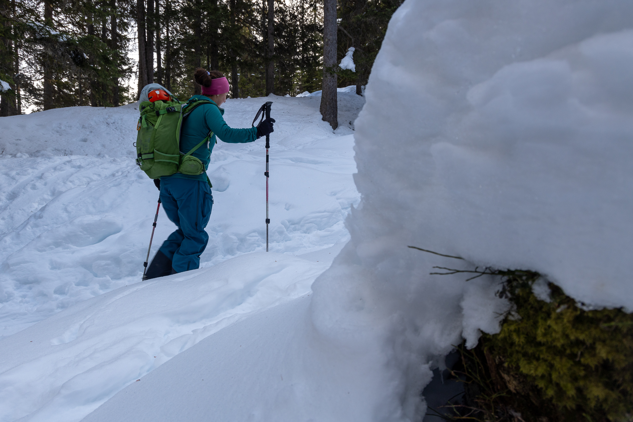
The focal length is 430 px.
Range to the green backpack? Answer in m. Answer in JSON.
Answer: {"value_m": 3.13}
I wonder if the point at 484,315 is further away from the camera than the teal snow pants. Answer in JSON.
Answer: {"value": false}
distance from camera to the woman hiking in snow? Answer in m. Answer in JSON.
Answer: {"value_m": 3.22}
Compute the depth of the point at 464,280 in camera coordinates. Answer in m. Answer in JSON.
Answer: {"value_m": 1.38}
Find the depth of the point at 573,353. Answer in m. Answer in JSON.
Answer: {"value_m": 1.21}
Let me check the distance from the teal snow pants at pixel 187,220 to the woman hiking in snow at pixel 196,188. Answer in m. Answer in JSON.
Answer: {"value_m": 0.26}
